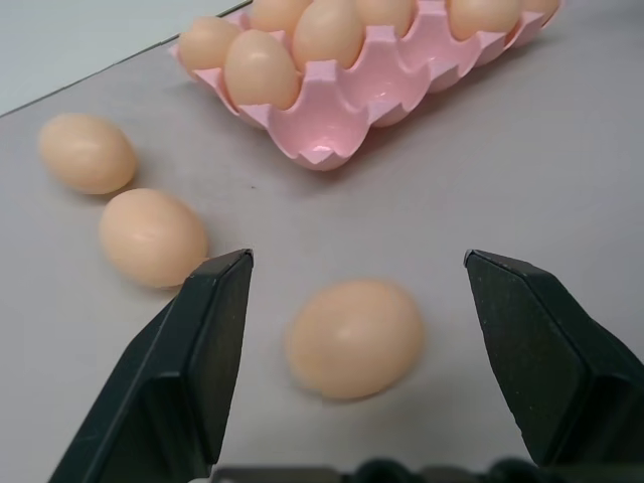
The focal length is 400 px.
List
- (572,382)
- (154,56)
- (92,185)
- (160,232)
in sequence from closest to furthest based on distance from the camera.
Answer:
1. (572,382)
2. (160,232)
3. (92,185)
4. (154,56)

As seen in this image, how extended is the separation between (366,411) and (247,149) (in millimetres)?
142

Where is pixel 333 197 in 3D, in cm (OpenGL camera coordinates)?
(0.6, 2.2, -18.5)

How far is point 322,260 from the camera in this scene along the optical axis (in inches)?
6.43

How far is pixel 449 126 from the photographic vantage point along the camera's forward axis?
21.3 cm

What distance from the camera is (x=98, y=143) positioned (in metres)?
0.176

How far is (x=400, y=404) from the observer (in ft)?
0.414

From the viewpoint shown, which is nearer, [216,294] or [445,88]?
[216,294]

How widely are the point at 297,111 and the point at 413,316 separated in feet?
0.387

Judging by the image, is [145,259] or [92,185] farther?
[92,185]

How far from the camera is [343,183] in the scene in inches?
7.49

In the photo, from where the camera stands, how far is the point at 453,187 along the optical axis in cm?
18.6

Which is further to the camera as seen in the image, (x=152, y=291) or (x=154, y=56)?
(x=154, y=56)

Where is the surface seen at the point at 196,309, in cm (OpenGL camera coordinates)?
(-2.2, -1.1, -6.9)

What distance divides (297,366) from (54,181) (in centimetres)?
15.6

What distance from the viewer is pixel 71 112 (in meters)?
0.228

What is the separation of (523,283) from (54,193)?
20.5 cm

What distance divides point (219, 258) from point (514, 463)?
6.9 centimetres

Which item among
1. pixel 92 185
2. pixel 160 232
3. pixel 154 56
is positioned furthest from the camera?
pixel 154 56

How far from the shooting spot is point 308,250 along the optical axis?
0.168 metres

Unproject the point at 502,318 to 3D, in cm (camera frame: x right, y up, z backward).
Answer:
(3.9, -1.6, -8.4)

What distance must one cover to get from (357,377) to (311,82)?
145 mm

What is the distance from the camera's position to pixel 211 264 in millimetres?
87
